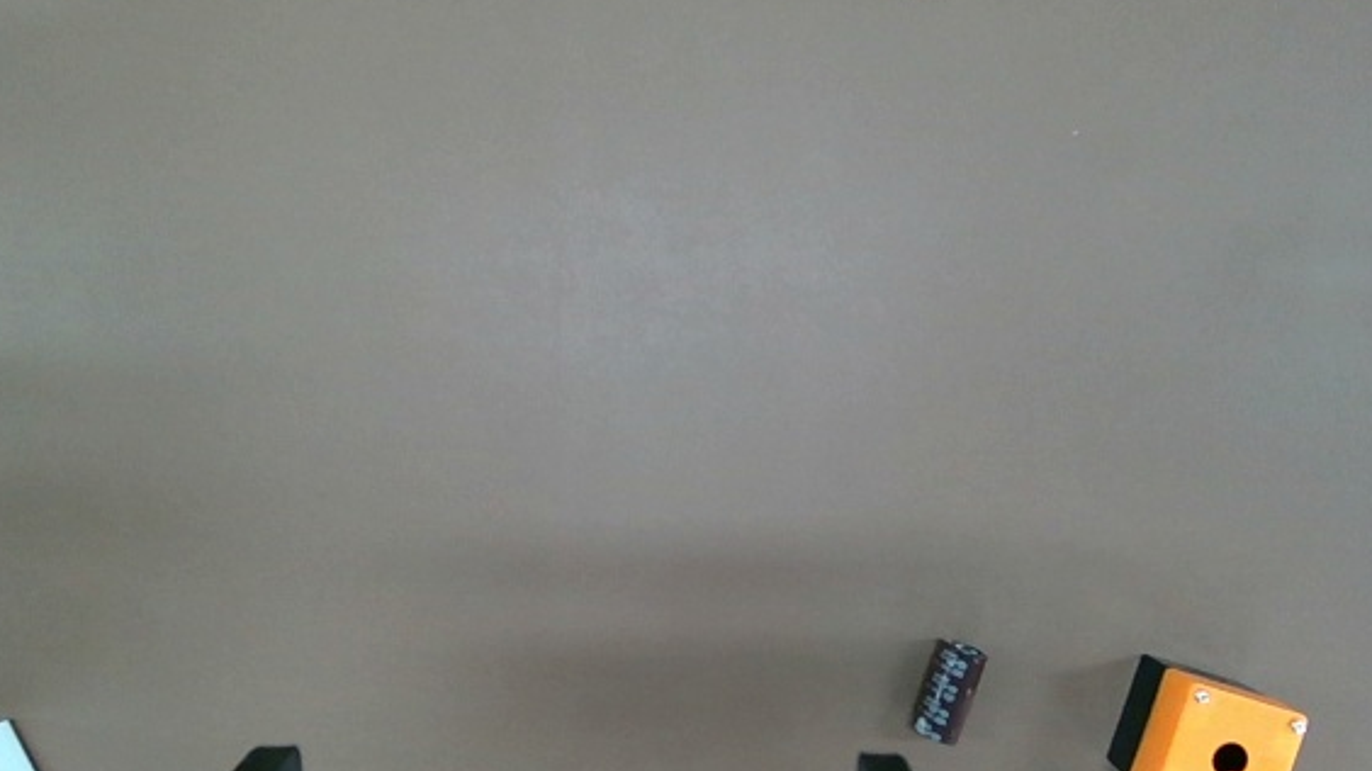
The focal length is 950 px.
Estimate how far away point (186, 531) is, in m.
0.632
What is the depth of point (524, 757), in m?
0.633
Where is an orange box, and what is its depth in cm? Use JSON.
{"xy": [1207, 745], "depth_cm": 56.1}
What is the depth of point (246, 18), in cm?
61.0
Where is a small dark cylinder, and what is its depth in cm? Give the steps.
Pixel: (952, 689)
Opposite edges: (930, 740), (963, 643)
Size in the image = √((963 - 930)² + (740 - 643)²) = 102 px
Physical size ≈ 6.6 cm
Depth = focal length × physical size / size in the image = 950 × 6.6 / 102 = 61.5 cm
